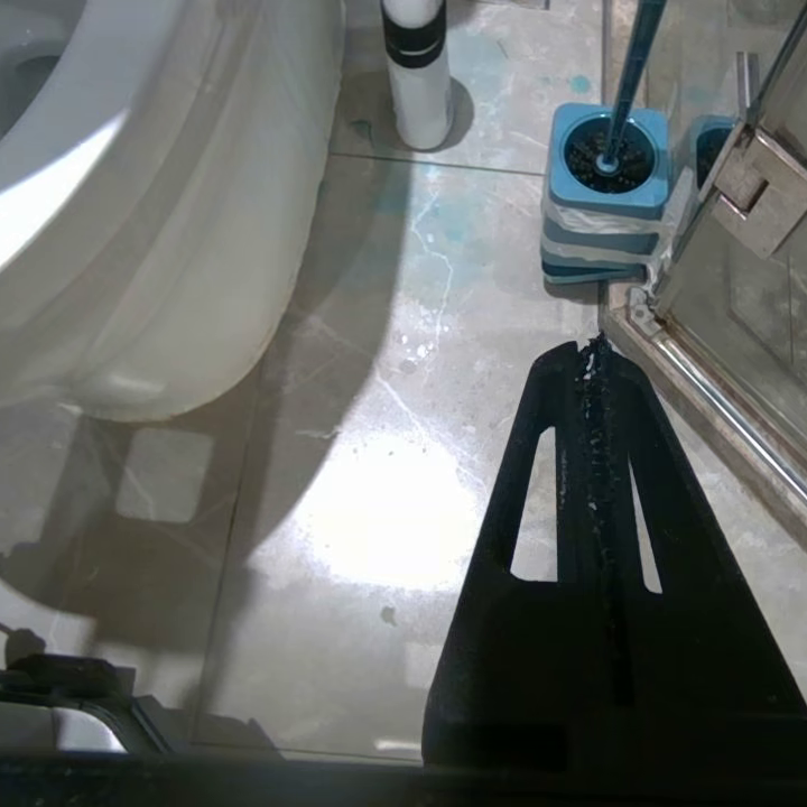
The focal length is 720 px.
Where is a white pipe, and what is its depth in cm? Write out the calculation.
Position in the image: (416, 66)
Endpoints: (389, 77), (449, 72)
Apparent size = sqrt((449 - 389)^2 + (77 - 72)^2) = 60 px
Actual size: about 5.9 cm
Distance from the camera = focal length * actual size / apparent size = 720 * 5.9 / 60 = 70.8 cm
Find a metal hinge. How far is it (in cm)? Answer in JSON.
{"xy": [763, 185], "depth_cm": 45.5}
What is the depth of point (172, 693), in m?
0.62
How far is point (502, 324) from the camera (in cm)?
75.4
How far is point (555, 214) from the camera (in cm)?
62.9
